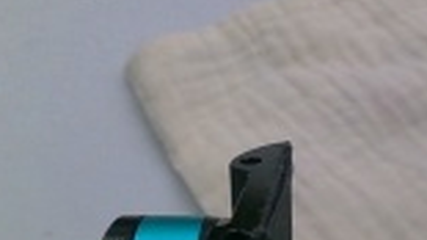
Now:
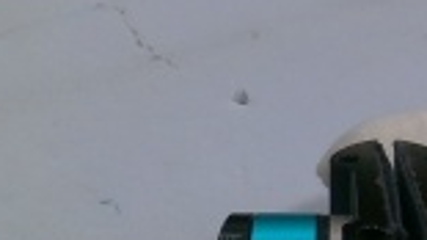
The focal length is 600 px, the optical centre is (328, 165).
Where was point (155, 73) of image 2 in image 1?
out of view
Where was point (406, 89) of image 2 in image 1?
out of view
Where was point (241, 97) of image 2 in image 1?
out of view
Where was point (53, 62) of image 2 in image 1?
out of view
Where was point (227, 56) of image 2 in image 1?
out of view
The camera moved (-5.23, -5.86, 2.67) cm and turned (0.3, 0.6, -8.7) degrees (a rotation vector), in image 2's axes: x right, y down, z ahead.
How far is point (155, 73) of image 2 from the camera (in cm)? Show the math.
In image 1: out of view, so can't triangulate
Depth by eye ≈ 21.0 cm
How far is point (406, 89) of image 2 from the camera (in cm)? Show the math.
In image 1: out of view, so can't triangulate
Depth by eye ≈ 22.6 cm
